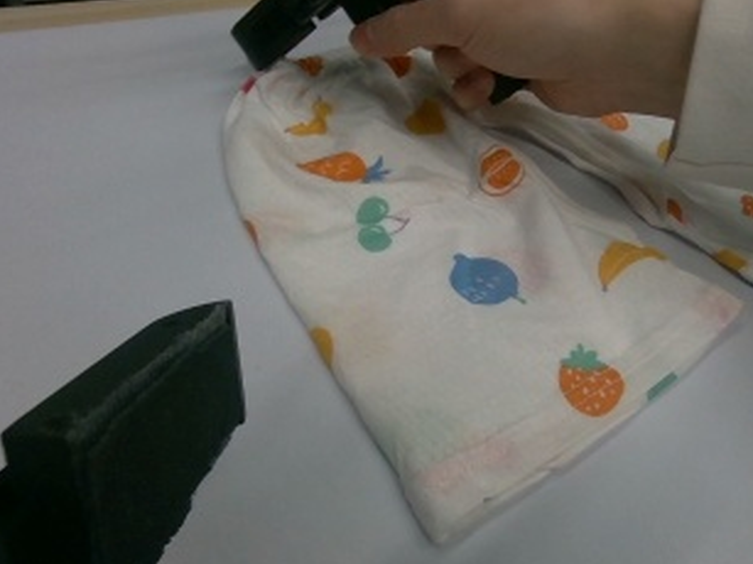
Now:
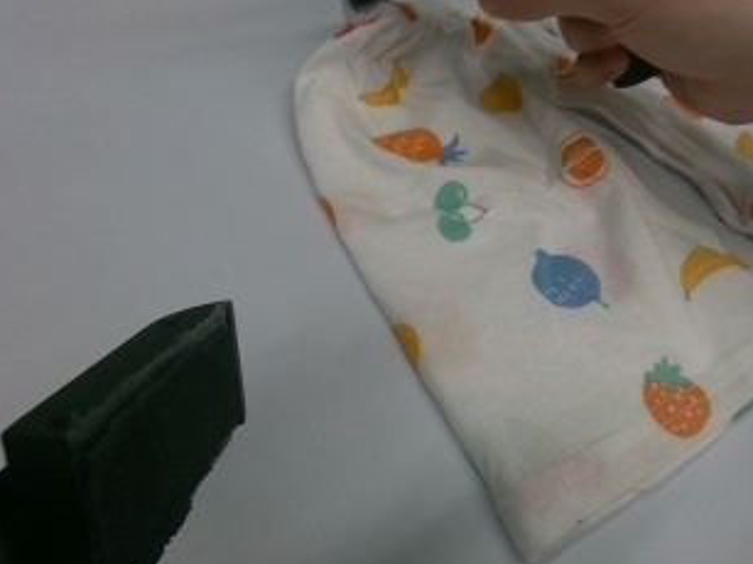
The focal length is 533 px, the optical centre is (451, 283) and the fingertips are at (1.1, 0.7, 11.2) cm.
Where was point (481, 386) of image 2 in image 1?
[394, 380]
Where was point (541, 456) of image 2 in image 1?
[450, 441]
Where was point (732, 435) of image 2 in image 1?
[649, 413]
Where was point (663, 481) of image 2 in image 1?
[577, 459]
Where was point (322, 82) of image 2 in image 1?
[248, 117]
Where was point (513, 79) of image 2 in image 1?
[436, 104]
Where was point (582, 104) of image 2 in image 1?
[506, 123]
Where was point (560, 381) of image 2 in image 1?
[474, 372]
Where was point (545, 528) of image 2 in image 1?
[451, 508]
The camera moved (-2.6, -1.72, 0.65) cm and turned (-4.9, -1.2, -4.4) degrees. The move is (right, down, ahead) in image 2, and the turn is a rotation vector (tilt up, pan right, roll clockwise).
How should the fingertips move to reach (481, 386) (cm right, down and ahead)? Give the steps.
Match in image 1: (394, 380)
Lens distortion: small
Without the rotation = (394, 380) rotated by (4.9, 1.2, 4.4) degrees = (400, 329)
Disparity in x = 400 − 481 = -81 px
Pixels from centre = 400 − 451 = -51 px
Depth = (focal length × move right − pixels from centre × move ahead) ÷ disparity = (533 × (-2.6) − (-51) × 0.65) ÷ (-81) = (-1385.8 − (-33.15)) ÷ (-81) = -1352.65 ÷ (-81) = 16.7 cm
Right of the camera = (x − centre x) × depth ÷ focal length = (481 − 451) × 16.7 ÷ 533 = 0.9 cm
Down from the camera = (y − centre y) × depth ÷ focal length = (386 − 283) × 16.7 ÷ 533 = 3.2 cm
From the fingertips = (right, down, depth) − fingertips = (0.9, 3.2, 16.7) − (1.1, 0.7, 11.2) = (-0.2, 2.5, 5.5) cm
Between the fingers? no
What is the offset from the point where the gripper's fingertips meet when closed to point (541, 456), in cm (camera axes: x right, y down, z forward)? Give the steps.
Match in image 1: (450, 441)
Lens distortion: small
Without the rotation = (450, 441) rotated by (4.9, 1.2, 4.4) degrees = (451, 392)
Disparity in x = 451 − 541 = -90 px
Pixels from centre = 451 − 451 = 0 px
Depth = (focal length × move right − pixels from centre × move ahead) ÷ disparity = (533 × (-2.6) − 0 × 0.65) ÷ (-90) = (-1385.8 − 0) ÷ (-90) = -1385.8 ÷ (-90) = 15.4 cm
Right of the camera = (x − centre x) × depth ÷ focal length = (541 − 451) × 15.4 ÷ 533 = 2.6 cm
Down from the camera = (y − centre y) × depth ÷ focal length = (456 − 283) × 15.4 ÷ 533 = 5.0 cm
From the fingertips = (right, down, depth) − fingertips = (2.6, 5.0, 15.4) − (1.1, 0.7, 11.2) = (1.5, 4.3, 4.2) cm
Between the fingers? no
